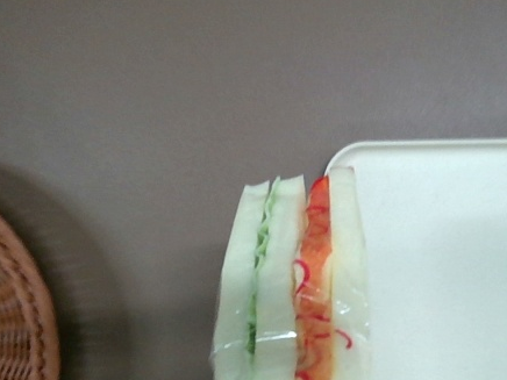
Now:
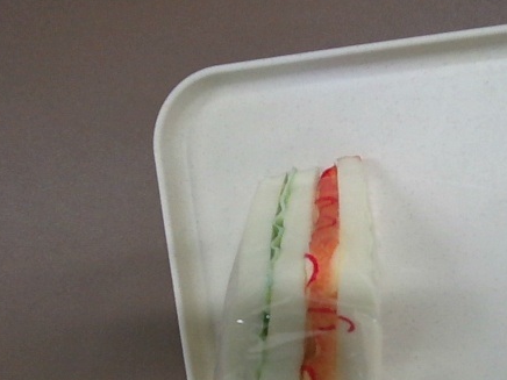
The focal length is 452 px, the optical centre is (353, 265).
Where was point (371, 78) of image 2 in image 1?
[443, 158]
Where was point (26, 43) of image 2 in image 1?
[242, 114]
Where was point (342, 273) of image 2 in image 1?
moved
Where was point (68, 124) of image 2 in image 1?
[262, 164]
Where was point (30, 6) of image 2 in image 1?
[248, 93]
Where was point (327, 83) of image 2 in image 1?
[419, 157]
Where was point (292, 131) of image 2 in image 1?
[397, 182]
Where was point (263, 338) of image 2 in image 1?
moved
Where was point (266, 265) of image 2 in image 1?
moved
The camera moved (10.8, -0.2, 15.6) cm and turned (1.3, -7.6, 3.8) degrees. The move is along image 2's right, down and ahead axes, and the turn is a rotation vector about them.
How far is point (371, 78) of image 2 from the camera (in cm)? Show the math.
Same point in image 1: (443, 158)
Lens distortion: small
Without the rotation = (443, 158) rotated by (-1.3, 7.6, -3.8) degrees = (499, 157)
Shift in x = 499 - 371 = 128 px
Pixels from centre = 499 - 353 = 146 px
Depth = (focal length * move right - pixels from centre * move ahead) / shift = (452 * 10.8 - 146 * 15.6) / 128 = (4881.6 - 2277.6) / 128 = 2604 / 128 = 20.3 cm
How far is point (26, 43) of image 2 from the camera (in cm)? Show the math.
Same point in image 1: (242, 114)
Lens distortion: small
Without the rotation = (242, 114) rotated by (-1.3, 7.6, -3.8) degrees = (295, 134)
Shift in x = 295 - 26 = 269 px
Pixels from centre = 295 - 353 = -58 px
Depth = (focal length * move right - pixels from centre * move ahead) / shift = (452 * 10.8 - (-58) * 15.6) / 269 = (4881.6 - (-904.8)) / 269 = 5786.4 / 269 = 21.5 cm
